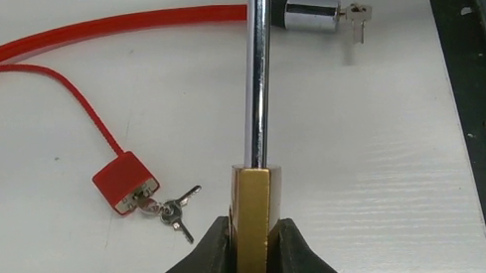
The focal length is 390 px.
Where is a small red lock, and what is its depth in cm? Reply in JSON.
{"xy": [125, 182], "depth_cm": 25.4}
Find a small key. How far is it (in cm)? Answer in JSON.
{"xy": [172, 208], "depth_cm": 25.8}
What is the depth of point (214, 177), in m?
0.266
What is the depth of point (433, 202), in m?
0.235
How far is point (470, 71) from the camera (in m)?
0.290
